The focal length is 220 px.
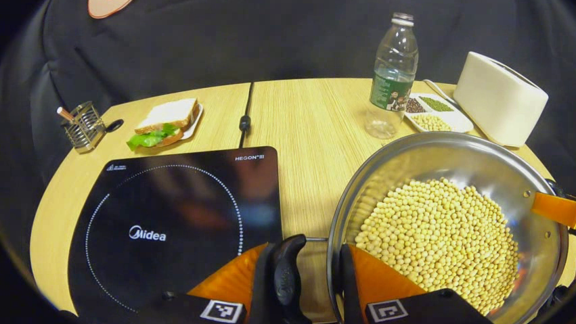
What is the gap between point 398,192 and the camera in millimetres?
175

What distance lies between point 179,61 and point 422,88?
26.18 inches

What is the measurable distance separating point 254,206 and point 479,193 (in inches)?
9.26

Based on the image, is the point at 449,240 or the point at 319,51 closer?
the point at 449,240

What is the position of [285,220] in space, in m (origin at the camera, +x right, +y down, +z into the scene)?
(-0.003, 0.068, 0.214)

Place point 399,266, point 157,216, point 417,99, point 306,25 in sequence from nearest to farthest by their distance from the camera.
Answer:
point 399,266 → point 157,216 → point 417,99 → point 306,25

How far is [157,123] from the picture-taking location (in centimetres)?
32.0

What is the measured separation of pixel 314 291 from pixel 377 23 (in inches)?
25.14

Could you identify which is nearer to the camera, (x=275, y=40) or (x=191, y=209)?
(x=191, y=209)

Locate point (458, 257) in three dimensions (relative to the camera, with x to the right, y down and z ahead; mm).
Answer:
(141, 95, 123)

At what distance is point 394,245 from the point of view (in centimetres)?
14.1

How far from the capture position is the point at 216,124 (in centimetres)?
35.9

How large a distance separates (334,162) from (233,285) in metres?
0.217

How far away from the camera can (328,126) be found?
1.100ft

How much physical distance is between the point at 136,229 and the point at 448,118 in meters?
0.504

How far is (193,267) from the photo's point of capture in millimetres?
148

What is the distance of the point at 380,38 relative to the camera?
45.7 centimetres

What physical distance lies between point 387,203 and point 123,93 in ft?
2.727

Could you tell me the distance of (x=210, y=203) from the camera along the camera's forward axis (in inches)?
7.84

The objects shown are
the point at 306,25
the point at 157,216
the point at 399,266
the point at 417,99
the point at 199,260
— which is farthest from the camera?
the point at 306,25

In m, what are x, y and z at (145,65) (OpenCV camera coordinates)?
(-0.443, -0.322, 0.489)

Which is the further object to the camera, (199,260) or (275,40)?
(275,40)

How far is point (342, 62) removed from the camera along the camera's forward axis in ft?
1.701
